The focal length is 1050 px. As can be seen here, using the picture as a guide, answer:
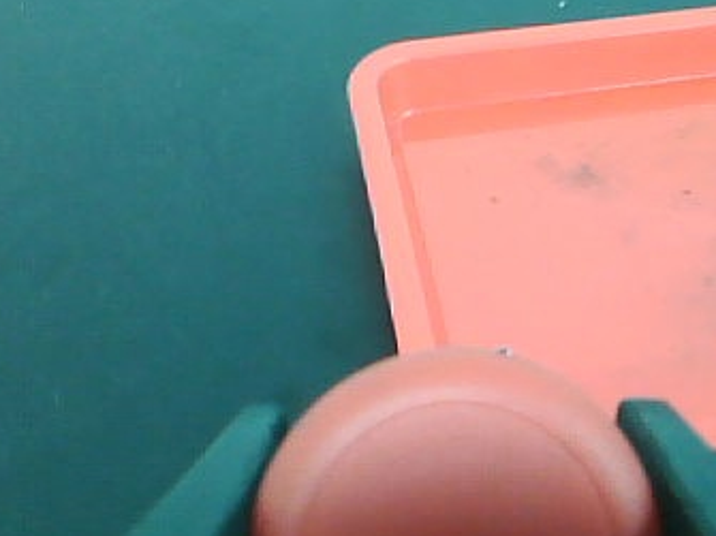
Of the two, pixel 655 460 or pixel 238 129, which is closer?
pixel 655 460

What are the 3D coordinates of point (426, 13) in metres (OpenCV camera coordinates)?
(0.041, -0.151, 0.617)

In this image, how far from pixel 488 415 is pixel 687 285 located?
382 mm

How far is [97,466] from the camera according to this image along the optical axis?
0.42 m

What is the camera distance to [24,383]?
45.4cm

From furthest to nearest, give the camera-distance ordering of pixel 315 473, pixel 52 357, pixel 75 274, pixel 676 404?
1. pixel 75 274
2. pixel 52 357
3. pixel 676 404
4. pixel 315 473

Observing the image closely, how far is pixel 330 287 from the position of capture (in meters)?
0.48

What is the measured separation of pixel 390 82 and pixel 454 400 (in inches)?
17.51

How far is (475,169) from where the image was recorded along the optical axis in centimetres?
51.9

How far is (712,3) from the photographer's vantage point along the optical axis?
0.61m

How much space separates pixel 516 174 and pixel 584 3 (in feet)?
0.53

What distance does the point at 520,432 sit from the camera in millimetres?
99

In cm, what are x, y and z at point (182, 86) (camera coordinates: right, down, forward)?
(-9.5, -9.9, 58.3)

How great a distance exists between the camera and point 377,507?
0.10 meters

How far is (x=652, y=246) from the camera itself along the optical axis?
1.559 ft

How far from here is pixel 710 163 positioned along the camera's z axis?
510mm

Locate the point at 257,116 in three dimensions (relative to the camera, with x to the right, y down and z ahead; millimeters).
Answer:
(-52, -80, 562)

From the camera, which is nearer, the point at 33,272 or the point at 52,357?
the point at 52,357

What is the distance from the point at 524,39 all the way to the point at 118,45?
0.765 ft

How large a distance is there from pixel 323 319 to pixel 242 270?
4.9 centimetres

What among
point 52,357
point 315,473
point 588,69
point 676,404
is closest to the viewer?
point 315,473

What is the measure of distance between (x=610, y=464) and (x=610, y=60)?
0.47m

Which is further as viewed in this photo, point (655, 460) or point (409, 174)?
point (409, 174)
